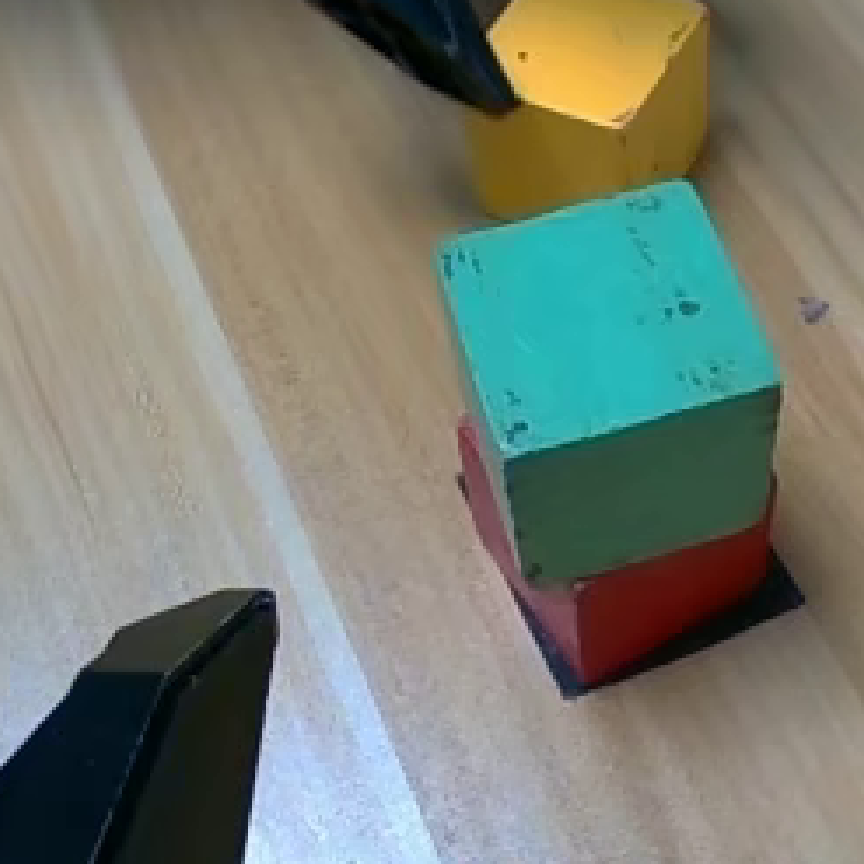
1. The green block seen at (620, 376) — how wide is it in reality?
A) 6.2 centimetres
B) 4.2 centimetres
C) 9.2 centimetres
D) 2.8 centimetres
B) 4.2 centimetres
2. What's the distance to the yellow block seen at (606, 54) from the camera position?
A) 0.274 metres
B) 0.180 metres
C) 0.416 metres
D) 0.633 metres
A) 0.274 metres
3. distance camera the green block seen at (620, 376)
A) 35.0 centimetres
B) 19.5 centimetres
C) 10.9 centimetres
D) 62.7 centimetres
B) 19.5 centimetres
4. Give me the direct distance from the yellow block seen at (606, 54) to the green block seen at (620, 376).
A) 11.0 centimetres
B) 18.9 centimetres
A) 11.0 centimetres
